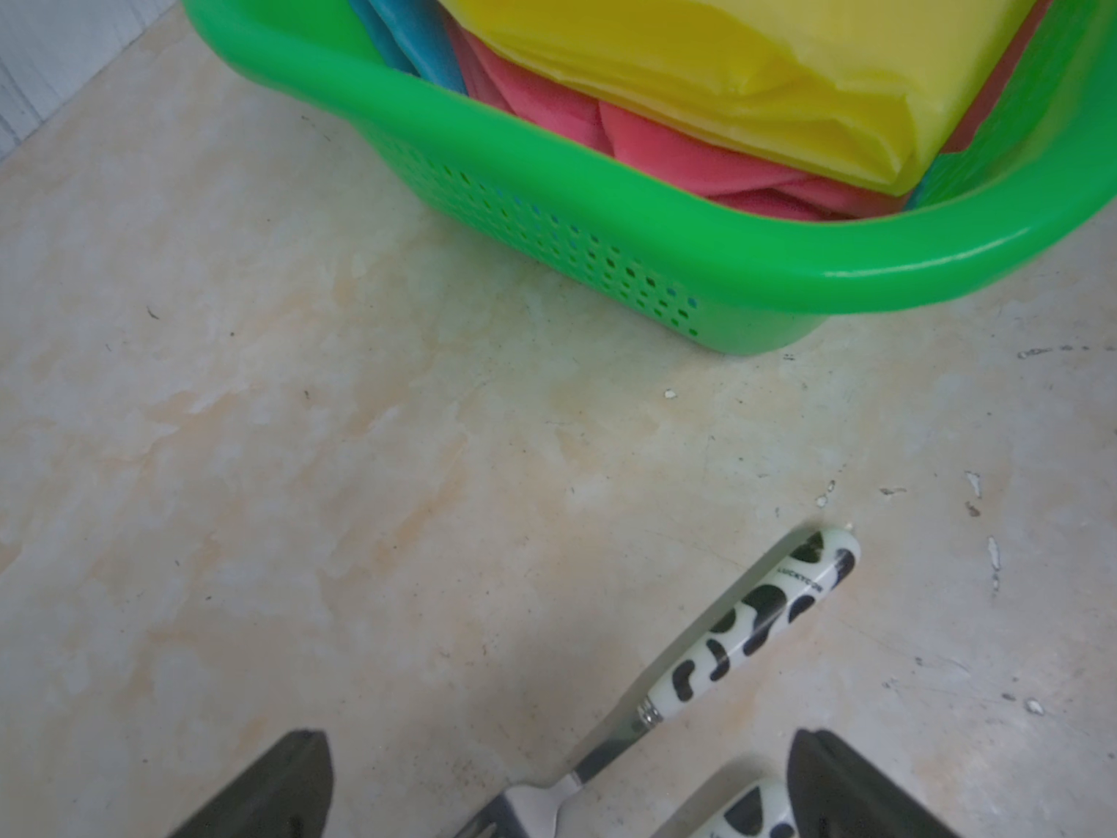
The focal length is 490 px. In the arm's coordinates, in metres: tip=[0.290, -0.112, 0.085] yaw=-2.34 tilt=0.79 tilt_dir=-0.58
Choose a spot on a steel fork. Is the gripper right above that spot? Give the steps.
Steel fork: at (747, 625)
Going straight down, the gripper lands at: (579, 690)
Gap right in the image ≈ 0.054 m
Gap up in the image ≈ 0.019 m
Image right, in the arm's axes = (cos(yaw), sin(yaw)) = (cos(-2.34), sin(-2.34)) = (-0.696, -0.718)
Image up, in the arm's axes = (-sin(yaw), cos(yaw)) = (0.718, -0.696)
Move = gap right × image right + gap up × image up = 0.054 × (-0.696, -0.718) + 0.019 × (0.718, -0.696) = (-0.024, -0.052) m
Target = tip + move = (0.290, -0.112) + (-0.024, -0.052) = (0.266, -0.164) m
Distance to move = √((-0.024)² + (-0.052)²) = 0.057 m
Lined up (within 0.02 m)? 0.057 ≥ 0.02, so no
